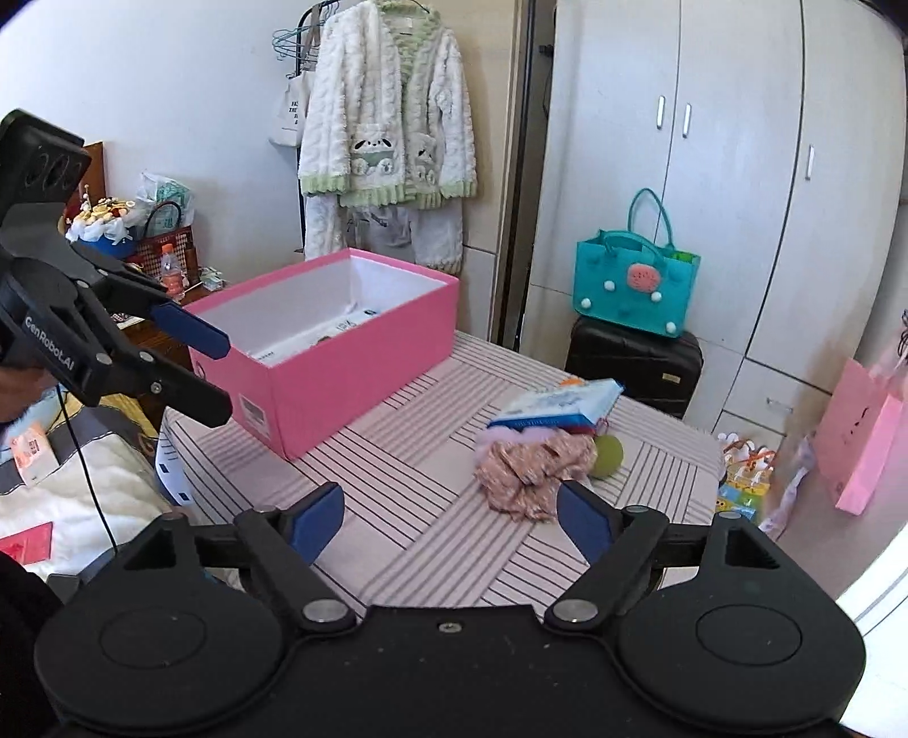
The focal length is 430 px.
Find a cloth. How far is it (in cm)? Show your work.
Pixel: (521, 477)
Opposite edges: (482, 487), (591, 468)
Size in pixels = sqrt((591 - 482)**2 + (487 - 468)**2) = 111 px
True size ~ 9.3 cm
Distance from the camera = focal length * true size / size in pixels = 430 * 9.3 / 111 = 36.0 cm
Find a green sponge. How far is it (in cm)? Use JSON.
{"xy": [610, 452], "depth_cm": 38.9}
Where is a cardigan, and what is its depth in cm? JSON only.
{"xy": [389, 124], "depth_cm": 96.2}
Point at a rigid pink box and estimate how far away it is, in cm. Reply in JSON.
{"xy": [294, 401], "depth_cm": 36.0}
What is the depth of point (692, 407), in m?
1.153
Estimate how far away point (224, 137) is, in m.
1.153
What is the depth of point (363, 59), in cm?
82.3
